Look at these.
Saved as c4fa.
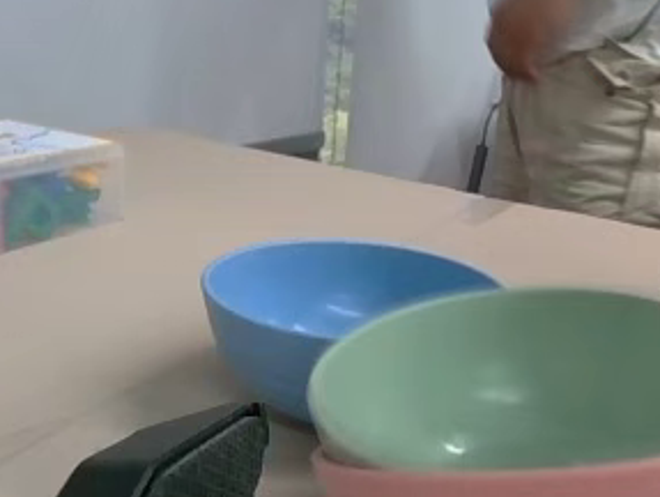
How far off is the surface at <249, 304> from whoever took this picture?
Looks like 45.1 cm.
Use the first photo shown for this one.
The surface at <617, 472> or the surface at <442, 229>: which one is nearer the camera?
Looks like the surface at <617, 472>.
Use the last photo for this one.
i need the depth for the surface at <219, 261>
The surface at <219, 261> sits about 44.1 cm away.
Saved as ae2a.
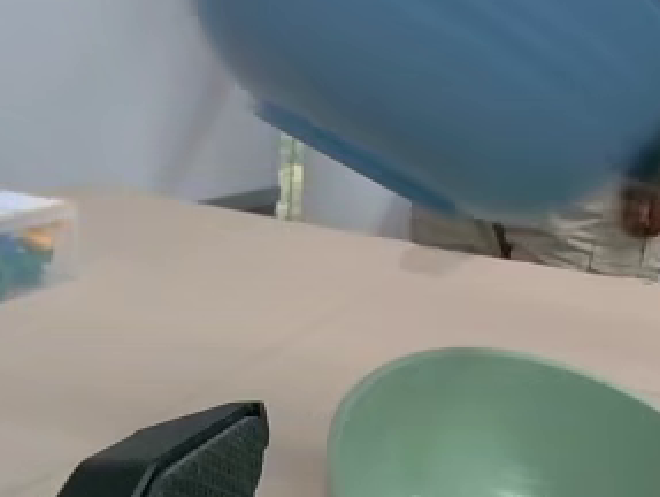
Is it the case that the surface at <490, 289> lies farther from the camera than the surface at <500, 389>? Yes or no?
Yes
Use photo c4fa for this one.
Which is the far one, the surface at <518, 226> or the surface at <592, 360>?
The surface at <518, 226> is further away.
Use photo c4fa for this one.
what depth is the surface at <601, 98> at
The depth is 94.9 cm.
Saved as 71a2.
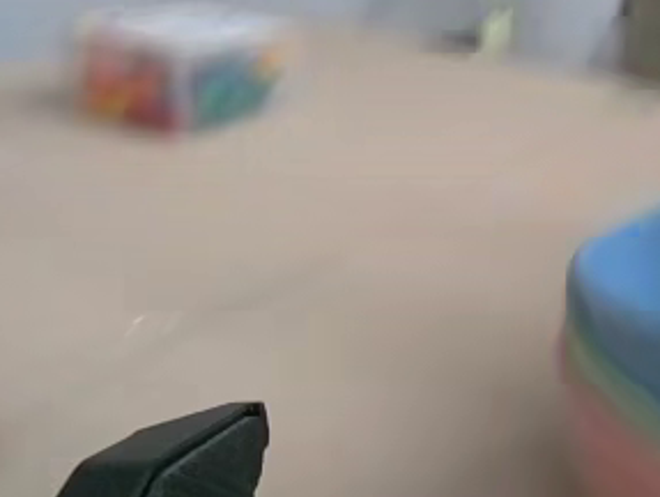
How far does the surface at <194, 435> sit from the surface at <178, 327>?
I get 29.2 cm.
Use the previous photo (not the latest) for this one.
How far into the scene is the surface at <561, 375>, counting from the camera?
28.9 cm, roughly.
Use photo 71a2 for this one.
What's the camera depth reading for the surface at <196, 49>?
The surface at <196, 49> sits about 63.1 cm away.
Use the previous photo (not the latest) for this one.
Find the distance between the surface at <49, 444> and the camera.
It's roughly 42.4 cm from the lens.
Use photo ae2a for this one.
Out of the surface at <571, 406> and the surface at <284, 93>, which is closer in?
The surface at <284, 93>, by the look of it.
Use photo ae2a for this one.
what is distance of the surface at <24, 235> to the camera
Somewhere near 66.2 cm.
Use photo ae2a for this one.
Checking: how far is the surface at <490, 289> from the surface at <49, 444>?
approx 43.7 cm
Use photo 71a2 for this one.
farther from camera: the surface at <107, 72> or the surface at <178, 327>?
The surface at <107, 72> sits farther back.
